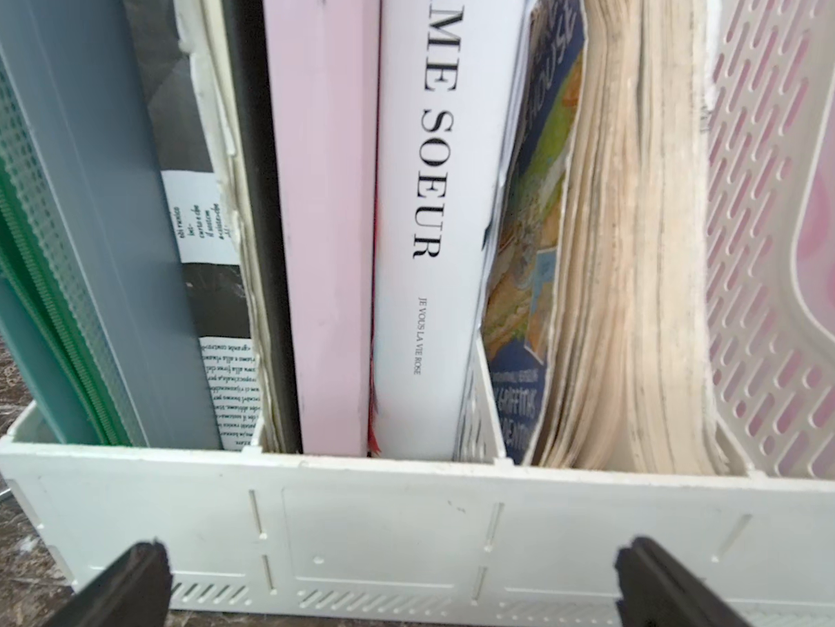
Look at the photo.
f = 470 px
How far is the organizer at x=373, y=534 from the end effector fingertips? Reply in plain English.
Measured from the fingertips, the organizer at x=373, y=534 is 7.0 cm away.
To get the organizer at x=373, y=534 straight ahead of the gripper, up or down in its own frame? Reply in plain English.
In the gripper frame, pointing straight at the organizer at x=373, y=534 requires the gripper to move down.
